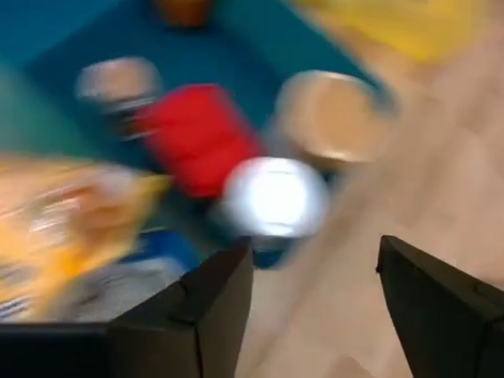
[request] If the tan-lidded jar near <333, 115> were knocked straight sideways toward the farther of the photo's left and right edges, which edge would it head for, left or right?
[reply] left
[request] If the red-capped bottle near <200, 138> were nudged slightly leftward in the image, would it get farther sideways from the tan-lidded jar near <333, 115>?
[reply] yes
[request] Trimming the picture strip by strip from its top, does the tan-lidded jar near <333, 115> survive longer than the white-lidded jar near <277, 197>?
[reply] no
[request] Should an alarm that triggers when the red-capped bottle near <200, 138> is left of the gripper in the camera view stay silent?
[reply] no
